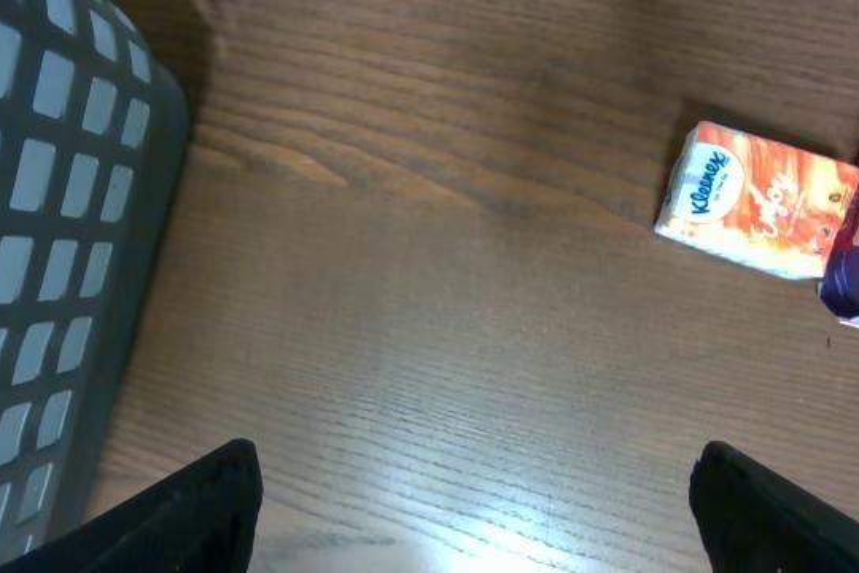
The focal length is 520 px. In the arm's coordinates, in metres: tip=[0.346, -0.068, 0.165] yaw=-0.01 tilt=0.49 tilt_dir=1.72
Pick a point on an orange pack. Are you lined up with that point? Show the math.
Orange pack: at (761, 193)
Where the gripper would land: (497, 361)
Offset right in the image ≈ 0.118 m
Offset up in the image ≈ 0.081 m
Image right, in the arm's axes = (cos(yaw), sin(yaw)) = (cos(-0.01), sin(-0.01)) = (1.000, -0.010)
Image up, in the arm's axes = (-sin(yaw), cos(yaw)) = (0.010, 1.000)
Move = offset right × image right + offset up × image up = 0.118 × (1.000, -0.010) + 0.081 × (0.010, 1.000) = (0.119, 0.080) m
New position = tip + move = (0.346, -0.068) + (0.119, 0.080) = (0.465, 0.012) m
Length of the move = √(0.119² + 0.080²) = 0.143 m
Lined up (within 0.02 m)? 0.143 ≥ 0.02, so no
